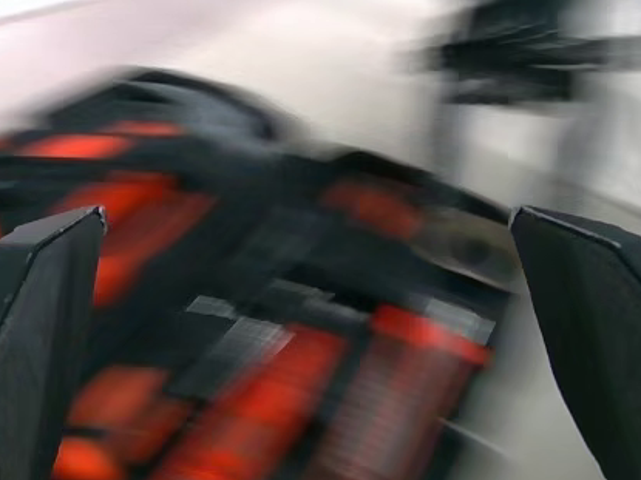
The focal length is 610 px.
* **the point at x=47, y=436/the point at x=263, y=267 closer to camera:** The point at x=47, y=436
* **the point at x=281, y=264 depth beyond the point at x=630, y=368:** 0.197 m
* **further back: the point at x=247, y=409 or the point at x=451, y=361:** The point at x=451, y=361
